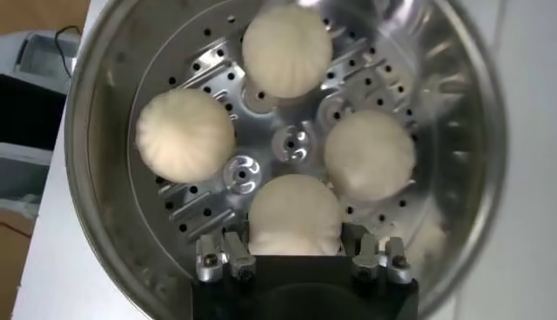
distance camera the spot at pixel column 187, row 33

25.2 centimeters.

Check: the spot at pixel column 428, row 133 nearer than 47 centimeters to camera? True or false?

True.

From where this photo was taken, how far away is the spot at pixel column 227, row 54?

26.0 centimeters.

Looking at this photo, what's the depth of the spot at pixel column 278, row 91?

24.4 centimeters.

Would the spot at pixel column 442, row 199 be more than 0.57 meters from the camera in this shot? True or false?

False.

